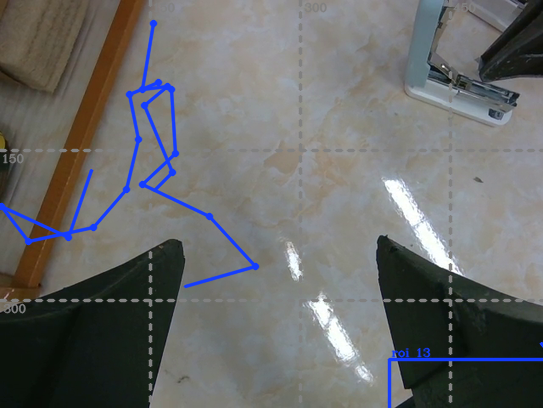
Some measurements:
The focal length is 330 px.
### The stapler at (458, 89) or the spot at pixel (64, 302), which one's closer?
the spot at pixel (64, 302)

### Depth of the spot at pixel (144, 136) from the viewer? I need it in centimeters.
around 32.2 cm

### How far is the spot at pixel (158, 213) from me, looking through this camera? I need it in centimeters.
around 31.1 cm

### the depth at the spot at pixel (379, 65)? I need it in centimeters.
around 33.6 cm

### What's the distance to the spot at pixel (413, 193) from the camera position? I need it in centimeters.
around 31.6 cm

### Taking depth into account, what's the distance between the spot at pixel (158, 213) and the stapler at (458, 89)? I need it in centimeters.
around 30.2 cm

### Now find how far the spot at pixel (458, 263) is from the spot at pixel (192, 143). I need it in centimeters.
around 27.7 cm

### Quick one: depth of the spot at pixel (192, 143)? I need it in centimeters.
around 32.2 cm

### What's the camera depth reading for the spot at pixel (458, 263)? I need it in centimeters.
around 30.7 cm

